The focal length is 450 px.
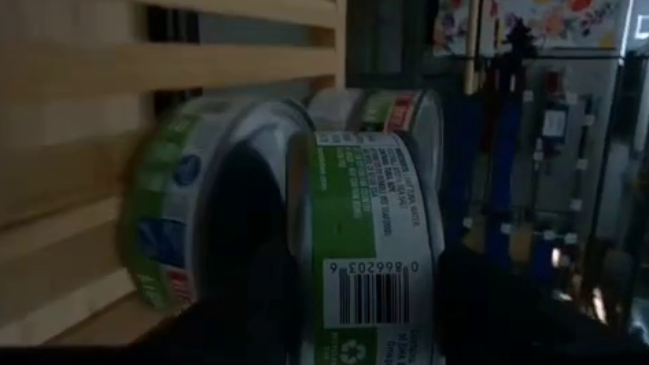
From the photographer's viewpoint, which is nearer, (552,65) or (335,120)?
(335,120)

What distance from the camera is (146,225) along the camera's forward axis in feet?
0.44

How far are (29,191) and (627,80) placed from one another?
14.678 feet

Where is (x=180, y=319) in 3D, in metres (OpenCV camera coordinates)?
(-0.021, 0.020, 0.064)

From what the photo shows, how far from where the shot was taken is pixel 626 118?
375.0 centimetres

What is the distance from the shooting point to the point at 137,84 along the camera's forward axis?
136mm

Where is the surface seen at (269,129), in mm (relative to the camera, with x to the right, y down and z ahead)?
(-19, -18, 155)

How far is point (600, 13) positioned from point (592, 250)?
2.10m

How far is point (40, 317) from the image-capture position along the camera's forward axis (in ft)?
0.38

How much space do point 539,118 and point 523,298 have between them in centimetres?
424.2

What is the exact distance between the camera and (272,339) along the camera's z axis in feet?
0.27

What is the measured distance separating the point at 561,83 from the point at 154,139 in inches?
166.42

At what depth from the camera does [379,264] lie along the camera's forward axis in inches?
3.49

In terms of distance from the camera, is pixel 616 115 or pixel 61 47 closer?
pixel 61 47

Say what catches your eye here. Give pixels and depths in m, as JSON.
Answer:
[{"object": "labelled wall", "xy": [369, 297], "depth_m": 0.088}, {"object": "green-labelled tin", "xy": [362, 268], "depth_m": 0.088}]

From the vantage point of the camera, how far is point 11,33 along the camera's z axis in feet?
0.33

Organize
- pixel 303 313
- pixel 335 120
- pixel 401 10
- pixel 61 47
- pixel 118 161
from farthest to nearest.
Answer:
pixel 401 10, pixel 335 120, pixel 118 161, pixel 61 47, pixel 303 313

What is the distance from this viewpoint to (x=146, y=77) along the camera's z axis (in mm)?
139
